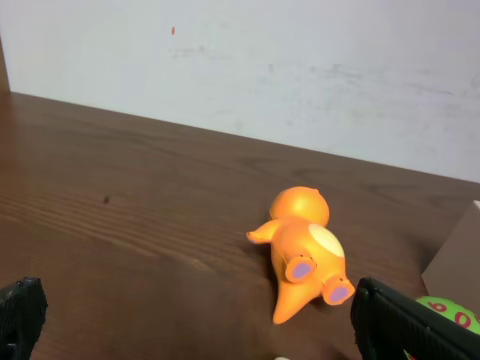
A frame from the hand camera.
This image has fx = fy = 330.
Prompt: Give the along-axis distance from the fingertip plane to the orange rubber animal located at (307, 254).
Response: 14.4 cm.

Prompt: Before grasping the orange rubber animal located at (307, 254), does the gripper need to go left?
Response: no

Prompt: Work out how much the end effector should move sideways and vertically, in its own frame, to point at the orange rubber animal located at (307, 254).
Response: Right 9.5 cm, then down 10.1 cm.

